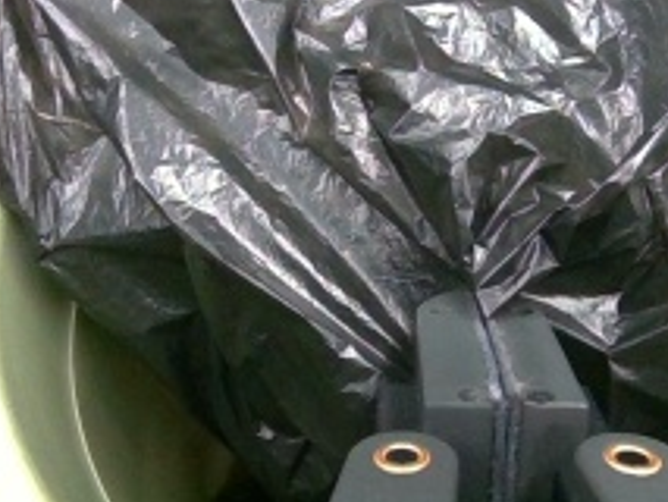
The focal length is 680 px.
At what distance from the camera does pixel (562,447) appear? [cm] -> 7.7 centimetres
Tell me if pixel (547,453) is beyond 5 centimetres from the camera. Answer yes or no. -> Yes
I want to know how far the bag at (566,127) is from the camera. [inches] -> 4.7 inches
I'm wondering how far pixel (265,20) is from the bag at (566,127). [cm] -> 6.9 centimetres
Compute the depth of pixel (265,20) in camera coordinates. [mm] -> 150 millimetres
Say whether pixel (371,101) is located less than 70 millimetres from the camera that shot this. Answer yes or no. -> No
